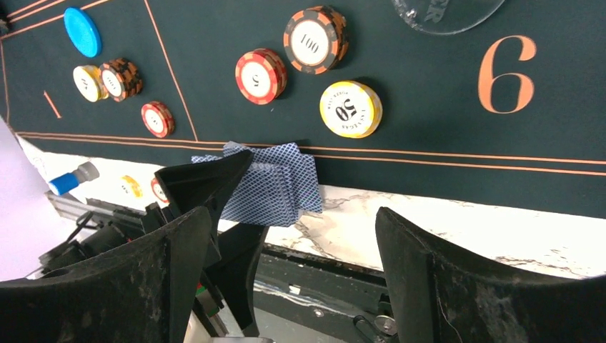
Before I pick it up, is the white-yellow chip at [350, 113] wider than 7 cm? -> no
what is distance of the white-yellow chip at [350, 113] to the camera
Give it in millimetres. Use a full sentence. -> The distance between the lens and the white-yellow chip at [350, 113] is 214 mm.
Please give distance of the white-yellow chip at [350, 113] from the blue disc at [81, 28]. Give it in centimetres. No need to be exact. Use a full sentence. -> Between the white-yellow chip at [350, 113] and the blue disc at [81, 28], the distance is 32 cm.
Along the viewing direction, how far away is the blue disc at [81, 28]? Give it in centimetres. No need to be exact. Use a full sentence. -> The depth of the blue disc at [81, 28] is 33 cm.
